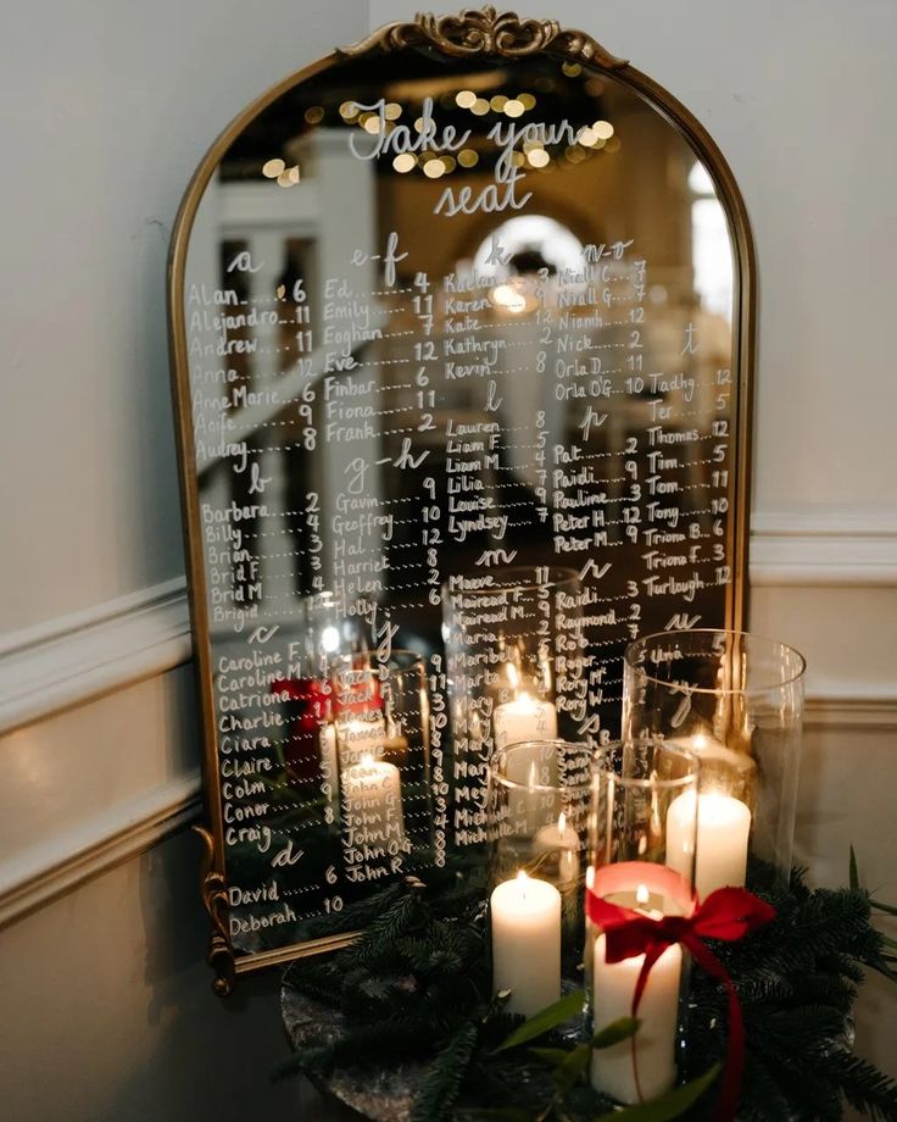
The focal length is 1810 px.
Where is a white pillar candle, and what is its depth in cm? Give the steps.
Pixel: (652, 1036)
Endpoints: (635, 1101), (638, 955)
Span in the image = sqrt((638 - 635)^2 + (1101 - 955)^2) = 146 px
Real span ≈ 11.5 cm
Depth = focal length * real span / span in the image = 1810 * 11.5 / 146 = 142.6 cm
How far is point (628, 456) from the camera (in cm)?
173.8
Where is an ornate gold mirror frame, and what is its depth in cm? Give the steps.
Pixel: (439, 44)
Endpoints: (219, 988), (585, 37)
Span in the image = sqrt((585 - 219)^2 + (988 - 37)^2) = 1019 px
Real span ≈ 92.3 cm
Depth = focal length * real span / span in the image = 1810 * 92.3 / 1019 = 163.9 cm
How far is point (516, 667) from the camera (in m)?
1.727
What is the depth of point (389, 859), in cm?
172.0
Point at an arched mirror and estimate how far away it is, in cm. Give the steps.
Pixel: (441, 440)
Endpoints: (310, 945), (551, 23)
Span in the image = sqrt((551 - 310)^2 + (945 - 23)^2) = 953 px
Real span ≈ 88.3 cm
Depth = focal length * real span / span in the image = 1810 * 88.3 / 953 = 167.7 cm
